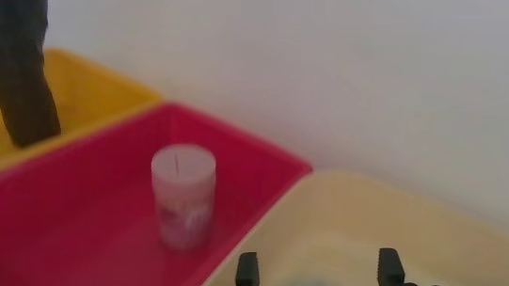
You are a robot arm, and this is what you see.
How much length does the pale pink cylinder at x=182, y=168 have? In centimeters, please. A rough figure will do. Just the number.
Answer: 9
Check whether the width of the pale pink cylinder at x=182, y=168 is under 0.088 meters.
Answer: yes
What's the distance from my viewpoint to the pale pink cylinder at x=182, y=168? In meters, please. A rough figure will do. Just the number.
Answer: 0.29
